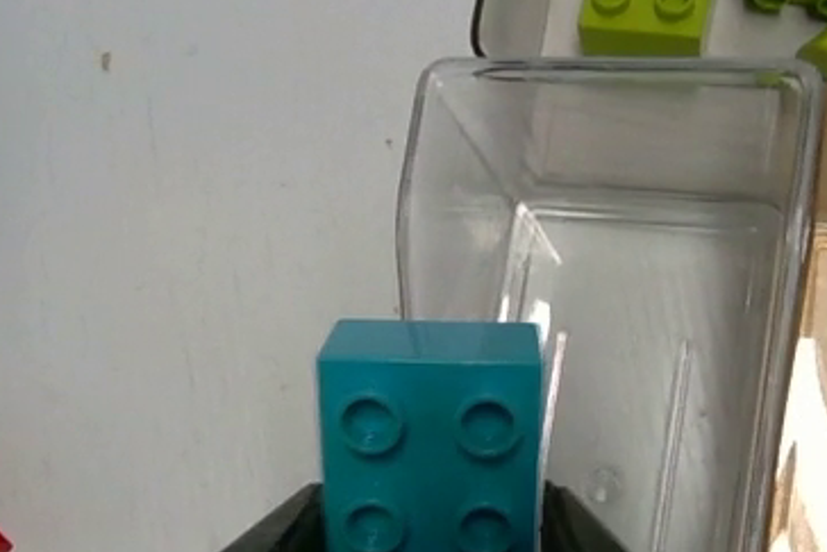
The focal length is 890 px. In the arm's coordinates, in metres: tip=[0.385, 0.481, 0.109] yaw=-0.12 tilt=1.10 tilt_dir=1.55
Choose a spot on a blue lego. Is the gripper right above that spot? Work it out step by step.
Blue lego: pixel (425, 405)
Going straight down, the gripper lands at: (437, 507)
Error right in the image ≈ 0.004 m
Error up in the image ≈ 0.013 m
Image right, in the arm's axes = (cos(yaw), sin(yaw)) = (cos(-0.12), sin(-0.12)) = (0.993, -0.120)
Image up, in the arm's axes = (-sin(yaw), cos(yaw)) = (0.120, 0.993)
Move = error right * image right + error up * image up = 0.004 * (0.993, -0.120) + 0.013 * (0.120, 0.993) = (0.006, 0.012) m
Goal = tip + move = (0.385, 0.481) + (0.006, 0.012) = (0.391, 0.493) m
Length of the move = sqrt(0.006^2 + 0.012^2) = 0.013 m
Lined up (within 0.02 m)? 0.013 < 0.02, so yes
